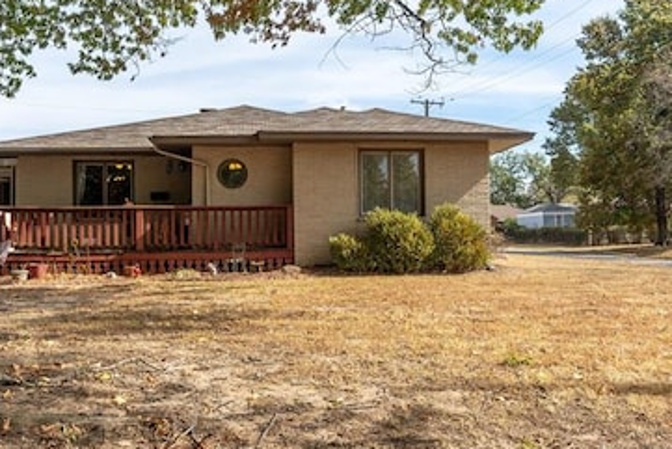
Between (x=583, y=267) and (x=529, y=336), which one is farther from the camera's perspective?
(x=583, y=267)

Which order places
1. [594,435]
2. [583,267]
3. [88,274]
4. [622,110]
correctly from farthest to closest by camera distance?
[622,110] > [583,267] > [88,274] > [594,435]

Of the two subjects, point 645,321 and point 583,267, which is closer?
point 645,321

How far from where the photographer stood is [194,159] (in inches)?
587

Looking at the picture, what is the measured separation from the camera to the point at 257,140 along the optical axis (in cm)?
1443

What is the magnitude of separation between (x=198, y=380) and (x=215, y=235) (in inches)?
392

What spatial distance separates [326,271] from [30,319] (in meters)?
7.48

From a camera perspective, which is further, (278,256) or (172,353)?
(278,256)

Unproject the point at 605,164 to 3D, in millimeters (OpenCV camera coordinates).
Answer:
(12026, -2660, 31194)

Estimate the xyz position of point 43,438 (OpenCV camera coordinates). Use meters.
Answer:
(-1.44, 1.05, 3.36)

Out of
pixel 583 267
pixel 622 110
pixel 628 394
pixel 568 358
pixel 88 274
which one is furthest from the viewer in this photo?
pixel 622 110

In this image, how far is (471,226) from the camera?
1410 cm

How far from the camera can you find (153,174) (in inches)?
636

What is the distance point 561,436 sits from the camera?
362cm

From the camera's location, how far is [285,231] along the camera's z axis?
14.7m

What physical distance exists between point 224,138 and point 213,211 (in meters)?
1.53

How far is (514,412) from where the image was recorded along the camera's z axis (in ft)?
13.1

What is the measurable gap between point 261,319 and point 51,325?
2165 millimetres

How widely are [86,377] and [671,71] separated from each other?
28413 mm

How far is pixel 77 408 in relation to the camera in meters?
3.87

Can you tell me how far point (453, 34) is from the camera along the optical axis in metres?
9.18

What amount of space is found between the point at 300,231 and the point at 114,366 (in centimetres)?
968

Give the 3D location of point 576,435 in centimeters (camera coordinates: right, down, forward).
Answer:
(125, 110, 365)
